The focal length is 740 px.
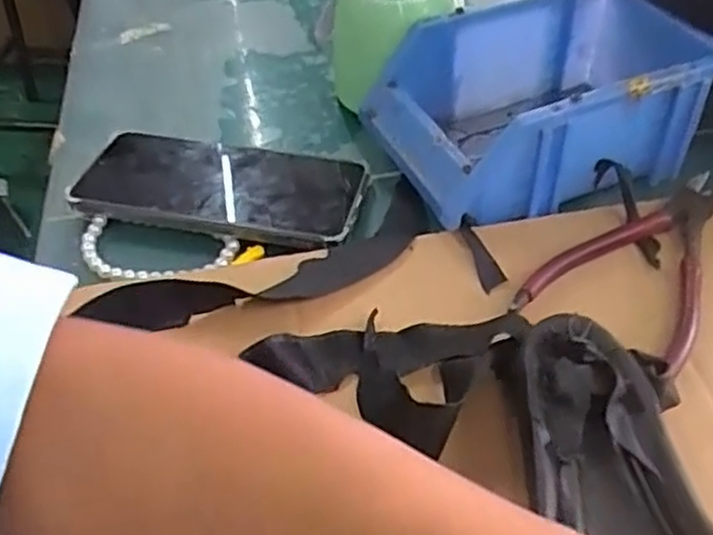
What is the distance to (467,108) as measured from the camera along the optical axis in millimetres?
496

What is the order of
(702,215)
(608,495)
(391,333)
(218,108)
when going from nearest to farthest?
(608,495)
(391,333)
(702,215)
(218,108)

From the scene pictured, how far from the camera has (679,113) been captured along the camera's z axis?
0.411 m

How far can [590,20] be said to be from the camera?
19.27 inches

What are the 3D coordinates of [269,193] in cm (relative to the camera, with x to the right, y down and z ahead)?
(-5.0, -4.2, 42.6)

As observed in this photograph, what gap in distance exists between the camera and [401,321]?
357 millimetres

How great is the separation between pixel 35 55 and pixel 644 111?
6.498 ft

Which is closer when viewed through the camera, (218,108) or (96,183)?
(96,183)

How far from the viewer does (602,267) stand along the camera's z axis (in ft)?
1.268

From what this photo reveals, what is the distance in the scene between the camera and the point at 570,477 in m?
0.267

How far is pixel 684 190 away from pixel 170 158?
29.8 centimetres

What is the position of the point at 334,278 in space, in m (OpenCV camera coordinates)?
(-0.011, 0.006, 0.379)

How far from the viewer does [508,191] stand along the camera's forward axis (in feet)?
1.299

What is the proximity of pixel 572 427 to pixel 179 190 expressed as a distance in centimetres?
26.0

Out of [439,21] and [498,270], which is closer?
[498,270]

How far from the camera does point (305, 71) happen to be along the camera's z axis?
54.8 centimetres

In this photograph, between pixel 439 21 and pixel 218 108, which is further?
pixel 218 108

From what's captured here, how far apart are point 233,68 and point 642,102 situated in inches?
11.76

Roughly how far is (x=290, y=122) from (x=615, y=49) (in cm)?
23.0

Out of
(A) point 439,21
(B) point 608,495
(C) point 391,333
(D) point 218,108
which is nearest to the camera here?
(B) point 608,495

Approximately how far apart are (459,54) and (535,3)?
0.059 m

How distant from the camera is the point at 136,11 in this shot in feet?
2.097

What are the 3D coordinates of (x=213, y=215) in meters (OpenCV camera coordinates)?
(-0.080, -0.029, 0.412)
